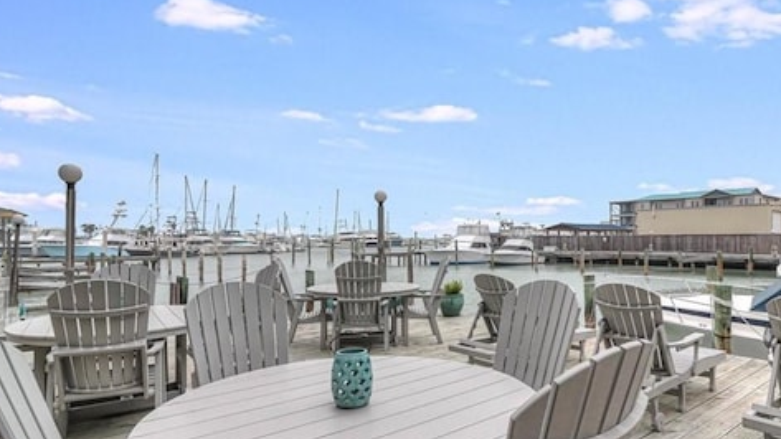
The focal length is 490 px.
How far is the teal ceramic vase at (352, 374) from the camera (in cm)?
165.9
